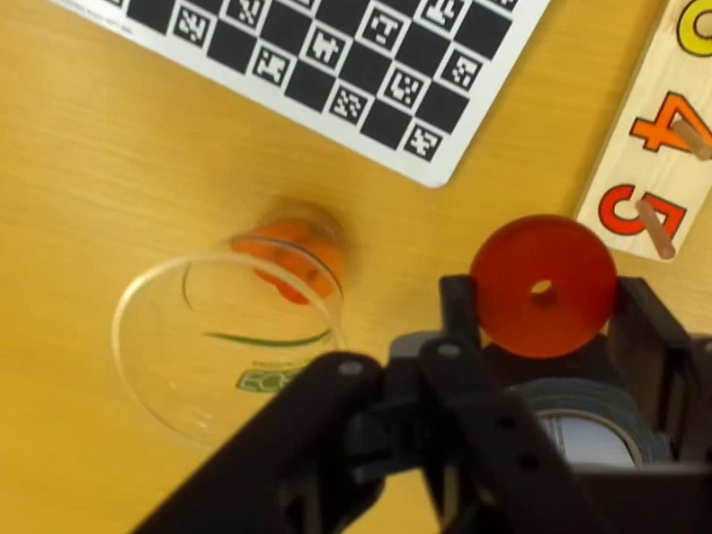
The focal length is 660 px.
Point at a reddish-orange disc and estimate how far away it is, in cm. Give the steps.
Pixel: (544, 276)
Edges: (533, 216), (557, 355)
Span in pixels = √((557 − 533)² + (355 − 216)²) = 141 px
Physical span ≈ 3.7 cm
Distance from the camera = focal length × physical span / span in pixels = 660 × 3.7 / 141 = 17.3 cm
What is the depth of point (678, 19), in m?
0.284
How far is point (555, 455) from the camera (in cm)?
9.0
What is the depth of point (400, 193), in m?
0.339
